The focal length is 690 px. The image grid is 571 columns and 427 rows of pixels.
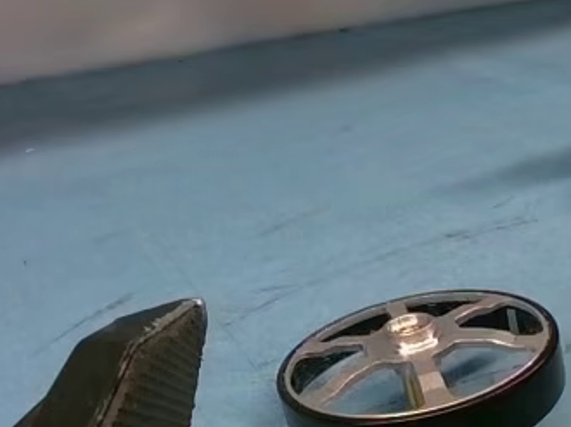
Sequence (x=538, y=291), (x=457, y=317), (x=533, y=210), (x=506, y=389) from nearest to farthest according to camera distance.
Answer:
1. (x=506, y=389)
2. (x=457, y=317)
3. (x=538, y=291)
4. (x=533, y=210)

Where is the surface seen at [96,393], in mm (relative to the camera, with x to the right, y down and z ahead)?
(-20, 20, 75)

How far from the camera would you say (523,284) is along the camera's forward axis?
265 millimetres

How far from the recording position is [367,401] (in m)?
0.216

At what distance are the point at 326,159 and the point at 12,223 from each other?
172mm

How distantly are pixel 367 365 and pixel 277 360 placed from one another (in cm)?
5.8

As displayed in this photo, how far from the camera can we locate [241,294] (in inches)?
11.16

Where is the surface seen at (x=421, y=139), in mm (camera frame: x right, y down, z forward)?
(84, -45, 419)

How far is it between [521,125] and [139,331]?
1.253ft

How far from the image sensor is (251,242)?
1.059 ft

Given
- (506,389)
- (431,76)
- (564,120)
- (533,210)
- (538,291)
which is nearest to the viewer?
(506,389)

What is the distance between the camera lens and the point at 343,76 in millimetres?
553

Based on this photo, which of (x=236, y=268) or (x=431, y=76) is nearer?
(x=236, y=268)

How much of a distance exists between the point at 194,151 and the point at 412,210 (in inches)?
6.33

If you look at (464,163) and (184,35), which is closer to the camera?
(464,163)

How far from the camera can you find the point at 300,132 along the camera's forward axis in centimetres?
44.8

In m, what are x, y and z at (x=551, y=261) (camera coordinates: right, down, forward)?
(0.112, 0.021, 0.278)

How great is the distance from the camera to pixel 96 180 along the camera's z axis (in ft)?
1.345

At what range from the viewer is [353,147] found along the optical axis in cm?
41.5

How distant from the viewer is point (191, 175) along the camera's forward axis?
0.404 metres

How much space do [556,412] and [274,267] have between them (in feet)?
0.454

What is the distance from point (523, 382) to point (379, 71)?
426 millimetres

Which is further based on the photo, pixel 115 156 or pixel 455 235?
pixel 115 156
